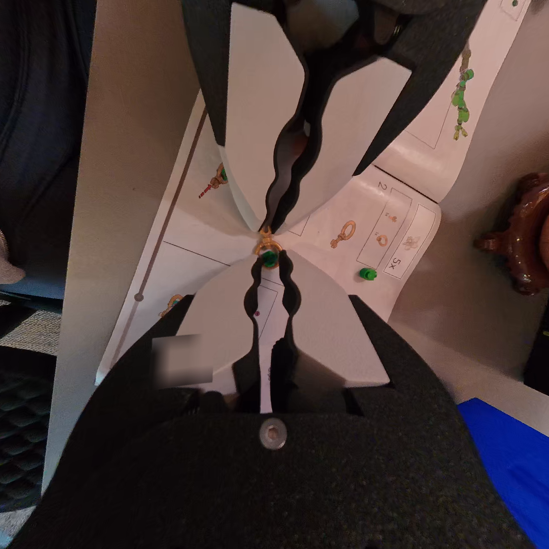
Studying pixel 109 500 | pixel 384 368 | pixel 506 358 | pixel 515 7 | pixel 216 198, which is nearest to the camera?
pixel 109 500

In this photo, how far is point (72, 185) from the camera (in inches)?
8.61

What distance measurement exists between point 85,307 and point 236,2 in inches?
6.06

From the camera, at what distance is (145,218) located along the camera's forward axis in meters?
0.133

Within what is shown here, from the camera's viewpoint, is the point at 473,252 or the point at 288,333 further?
the point at 473,252

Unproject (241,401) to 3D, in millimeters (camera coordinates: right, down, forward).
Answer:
(-23, 86, 156)

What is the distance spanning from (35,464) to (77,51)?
13.43 inches

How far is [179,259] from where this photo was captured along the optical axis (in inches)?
5.51

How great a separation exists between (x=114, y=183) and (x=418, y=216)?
0.650 feet

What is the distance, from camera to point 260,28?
71 millimetres

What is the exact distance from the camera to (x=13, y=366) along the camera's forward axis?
0.556 feet

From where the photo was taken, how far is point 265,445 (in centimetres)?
4.9

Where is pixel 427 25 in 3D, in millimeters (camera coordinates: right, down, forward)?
(50, -80, 74)

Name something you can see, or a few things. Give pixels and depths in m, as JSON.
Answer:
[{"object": "tiny green stud", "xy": [269, 259], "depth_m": 0.150}]

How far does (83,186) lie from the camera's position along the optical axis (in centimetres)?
12.4

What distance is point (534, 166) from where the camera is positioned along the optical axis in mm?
185

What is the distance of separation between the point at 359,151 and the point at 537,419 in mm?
329

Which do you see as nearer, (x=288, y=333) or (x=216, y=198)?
(x=288, y=333)
